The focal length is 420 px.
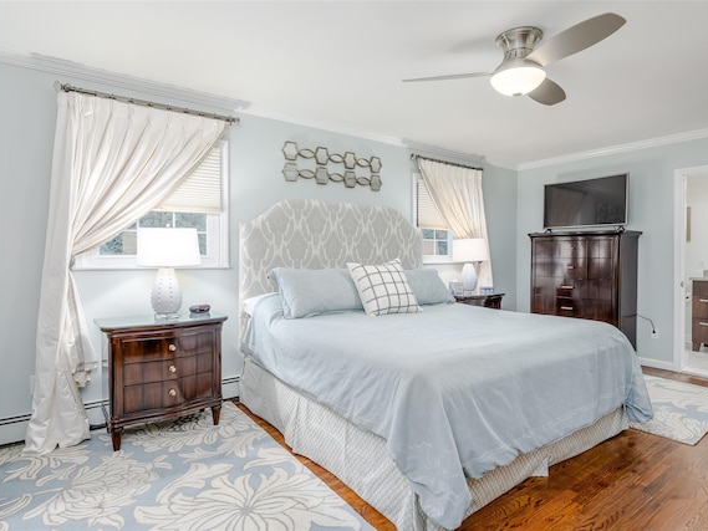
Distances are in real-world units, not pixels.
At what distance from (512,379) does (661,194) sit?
3.89 metres

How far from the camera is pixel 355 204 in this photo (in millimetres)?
4165

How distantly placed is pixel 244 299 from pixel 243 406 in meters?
0.86

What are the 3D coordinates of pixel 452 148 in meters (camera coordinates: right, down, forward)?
(1.17, -1.39, 5.03)

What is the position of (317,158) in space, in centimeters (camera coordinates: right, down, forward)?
(-34, -101, 402)

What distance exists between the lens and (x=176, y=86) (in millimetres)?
3199

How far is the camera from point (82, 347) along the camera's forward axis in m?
2.84

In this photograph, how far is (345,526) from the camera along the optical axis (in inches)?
73.1

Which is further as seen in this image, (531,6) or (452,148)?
(452,148)

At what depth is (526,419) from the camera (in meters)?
2.00

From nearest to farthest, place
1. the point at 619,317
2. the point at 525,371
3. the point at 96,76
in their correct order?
the point at 525,371 → the point at 96,76 → the point at 619,317

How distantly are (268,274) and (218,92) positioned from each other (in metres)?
1.46

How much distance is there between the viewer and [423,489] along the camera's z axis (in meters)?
1.65

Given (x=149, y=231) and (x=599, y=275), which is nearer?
(x=149, y=231)

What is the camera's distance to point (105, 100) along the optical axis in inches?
116

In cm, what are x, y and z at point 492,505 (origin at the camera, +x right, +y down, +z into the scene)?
(66, 115, 201)

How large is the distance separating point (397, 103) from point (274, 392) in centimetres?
246

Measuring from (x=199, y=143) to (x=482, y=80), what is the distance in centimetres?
218

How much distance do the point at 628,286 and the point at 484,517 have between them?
12.1ft

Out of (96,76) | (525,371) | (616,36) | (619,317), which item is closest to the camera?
(525,371)

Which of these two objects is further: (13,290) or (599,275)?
(599,275)

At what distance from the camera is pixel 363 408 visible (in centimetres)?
197

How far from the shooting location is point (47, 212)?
2827mm
